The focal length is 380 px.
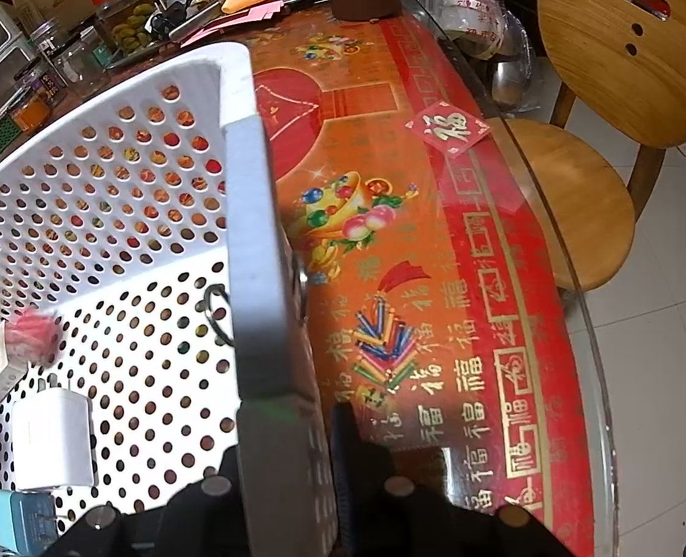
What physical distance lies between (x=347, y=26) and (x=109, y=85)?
0.365m

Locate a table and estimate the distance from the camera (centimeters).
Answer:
(439, 275), 20.2 centimeters

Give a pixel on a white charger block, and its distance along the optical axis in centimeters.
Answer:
[53,441], 14.5 centimeters

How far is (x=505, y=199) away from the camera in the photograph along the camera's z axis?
0.221m

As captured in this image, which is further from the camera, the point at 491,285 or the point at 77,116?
the point at 491,285

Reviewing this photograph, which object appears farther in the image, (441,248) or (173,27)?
(173,27)

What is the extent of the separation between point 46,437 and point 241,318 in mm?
184

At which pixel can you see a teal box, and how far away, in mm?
[23,521], 123 mm

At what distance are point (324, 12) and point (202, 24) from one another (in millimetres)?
167

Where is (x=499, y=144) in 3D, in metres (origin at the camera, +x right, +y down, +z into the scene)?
(0.115, -0.098, 0.246)

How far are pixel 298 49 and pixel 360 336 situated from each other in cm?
33.9

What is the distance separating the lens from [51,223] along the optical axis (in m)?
0.173

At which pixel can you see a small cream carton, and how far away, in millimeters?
(0, 363), 184 millimeters

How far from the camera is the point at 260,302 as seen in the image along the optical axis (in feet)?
0.205

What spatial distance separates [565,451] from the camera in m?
0.145

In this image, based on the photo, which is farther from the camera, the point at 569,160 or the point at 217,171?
the point at 569,160

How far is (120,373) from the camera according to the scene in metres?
0.189

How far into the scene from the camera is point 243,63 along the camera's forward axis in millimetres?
110

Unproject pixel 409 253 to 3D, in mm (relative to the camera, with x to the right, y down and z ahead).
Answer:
(38, -14, 211)

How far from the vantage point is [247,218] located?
7.3cm

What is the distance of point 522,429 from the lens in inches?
6.09
